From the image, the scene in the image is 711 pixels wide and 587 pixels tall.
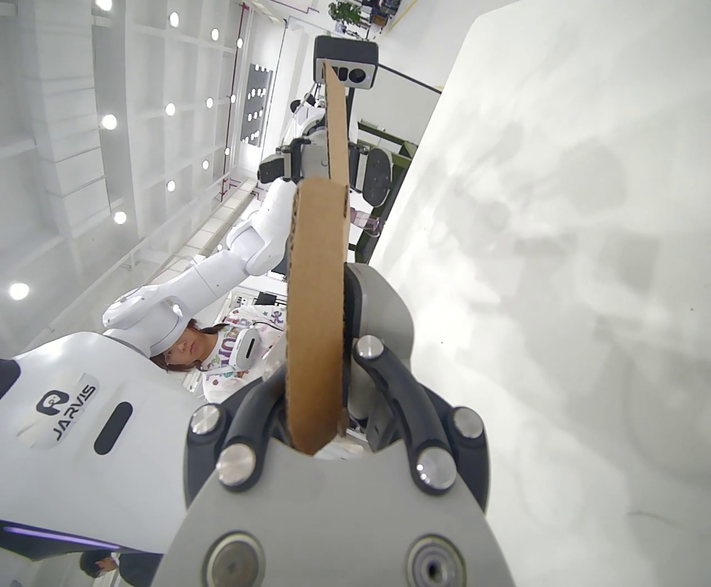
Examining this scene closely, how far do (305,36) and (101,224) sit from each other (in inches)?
204.81

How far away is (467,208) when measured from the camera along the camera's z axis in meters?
0.362

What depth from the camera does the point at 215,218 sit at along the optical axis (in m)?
6.386

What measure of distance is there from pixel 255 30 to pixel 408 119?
621.9cm

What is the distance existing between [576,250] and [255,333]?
3.169 ft

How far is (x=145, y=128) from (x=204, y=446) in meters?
5.989

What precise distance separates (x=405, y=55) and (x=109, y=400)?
3.898m

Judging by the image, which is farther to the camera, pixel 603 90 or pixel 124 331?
pixel 124 331

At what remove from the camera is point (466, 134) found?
39.8 centimetres

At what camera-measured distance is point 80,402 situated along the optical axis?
311mm

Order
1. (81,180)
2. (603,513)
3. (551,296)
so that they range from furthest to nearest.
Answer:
(81,180) > (551,296) > (603,513)

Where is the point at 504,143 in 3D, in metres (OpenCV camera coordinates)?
(0.190, -0.163, 0.311)

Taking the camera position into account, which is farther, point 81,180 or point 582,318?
point 81,180

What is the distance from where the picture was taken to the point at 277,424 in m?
0.072

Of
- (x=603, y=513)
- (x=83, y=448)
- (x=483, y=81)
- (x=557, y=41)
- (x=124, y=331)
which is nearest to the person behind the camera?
(x=603, y=513)

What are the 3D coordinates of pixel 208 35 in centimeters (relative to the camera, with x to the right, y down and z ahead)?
(-258.6, -448.9, 460.5)

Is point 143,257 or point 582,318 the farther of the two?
point 143,257

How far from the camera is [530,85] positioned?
283 mm

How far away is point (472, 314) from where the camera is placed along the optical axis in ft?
1.012

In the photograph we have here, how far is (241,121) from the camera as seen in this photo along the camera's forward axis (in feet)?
20.299

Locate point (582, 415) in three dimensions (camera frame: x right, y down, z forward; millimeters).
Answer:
(162, 95, 168)

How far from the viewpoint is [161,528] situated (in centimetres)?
33.3

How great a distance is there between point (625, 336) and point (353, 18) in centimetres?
583.1
